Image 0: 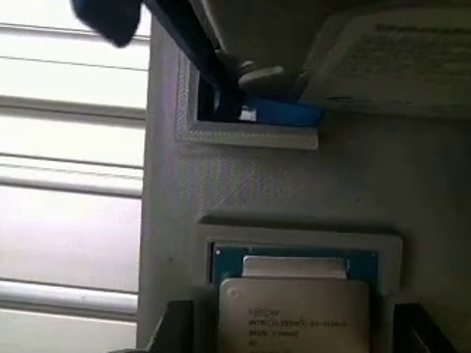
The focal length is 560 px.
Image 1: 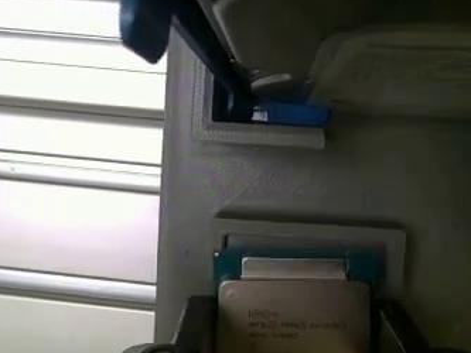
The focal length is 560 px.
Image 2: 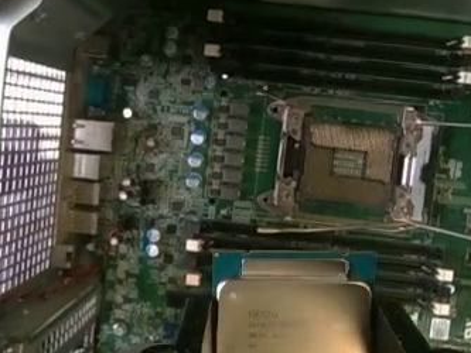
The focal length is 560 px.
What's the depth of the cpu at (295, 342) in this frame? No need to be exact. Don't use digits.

one hundred thirty-seven millimetres

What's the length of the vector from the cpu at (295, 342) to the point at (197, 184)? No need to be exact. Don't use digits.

two hundred nine millimetres

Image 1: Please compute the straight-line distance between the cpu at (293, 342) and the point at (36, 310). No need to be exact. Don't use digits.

ninety-seven millimetres

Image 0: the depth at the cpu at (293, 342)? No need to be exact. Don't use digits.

one hundred fifty-four millimetres

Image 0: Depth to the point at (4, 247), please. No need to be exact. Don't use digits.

one hundred seventy-eight millimetres

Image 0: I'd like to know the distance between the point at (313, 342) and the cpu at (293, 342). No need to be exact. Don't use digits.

five millimetres

